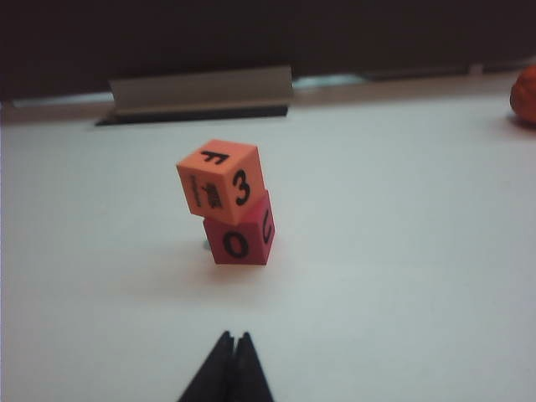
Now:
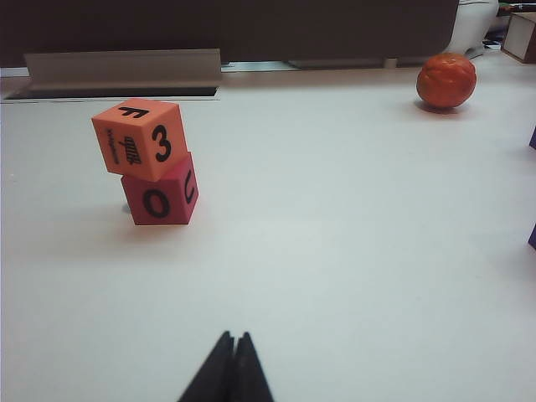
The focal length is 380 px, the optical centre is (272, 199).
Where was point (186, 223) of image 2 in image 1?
[264, 263]
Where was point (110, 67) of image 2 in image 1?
[187, 90]
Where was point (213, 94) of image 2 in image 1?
[284, 114]
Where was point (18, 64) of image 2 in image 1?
[104, 89]
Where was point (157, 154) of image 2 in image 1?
[237, 199]
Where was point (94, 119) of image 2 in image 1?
[178, 166]
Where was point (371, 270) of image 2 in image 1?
[468, 329]
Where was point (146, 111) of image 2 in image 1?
[227, 156]
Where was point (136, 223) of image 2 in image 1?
[217, 262]
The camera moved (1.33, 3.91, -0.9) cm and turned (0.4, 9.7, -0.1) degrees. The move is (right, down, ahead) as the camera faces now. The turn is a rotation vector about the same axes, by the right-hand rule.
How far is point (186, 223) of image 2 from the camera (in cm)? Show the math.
Same point in image 1: (264, 263)
Lens distortion: small
Corrected for the turn = (264, 263) rotated by (-0.4, -9.7, 0.1) degrees = (199, 267)
Parallax in y = 267 − 223 = 44 px
Pixels from centre = 267 − 199 = 68 px
Depth = (focal length × move down − pixels from centre × move ahead) ÷ parallax = (380 × 3.91 − 68 × (-0.9)) ÷ 44 = (1485.8 − (-61.2)) ÷ 44 = 1547 ÷ 44 = 35.2 cm
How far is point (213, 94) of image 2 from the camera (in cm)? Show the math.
Same point in image 1: (284, 114)
Lens distortion: small
Corrected for the turn = (284, 114) rotated by (-0.4, -9.7, 0.1) degrees = (220, 116)
Parallax in y = 116 − 94 = 22 px
Pixels from centre = 116 − 199 = -83 px
Depth = (focal length × move down − pixels from centre × move ahead) ÷ parallax = (380 × 3.91 − (-83) × (-0.9)) ÷ 22 = (1485.8 − 74.7) ÷ 22 = 1411.1 ÷ 22 = 64.1 cm
